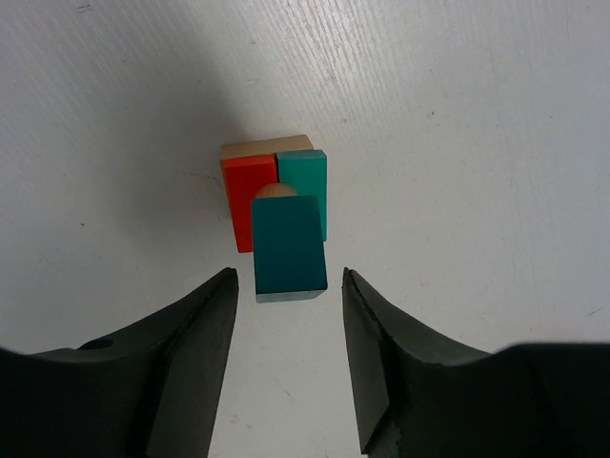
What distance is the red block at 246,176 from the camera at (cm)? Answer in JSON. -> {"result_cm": 19}
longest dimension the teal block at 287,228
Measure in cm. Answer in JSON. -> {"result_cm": 4}
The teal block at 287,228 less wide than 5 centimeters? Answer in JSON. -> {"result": true}
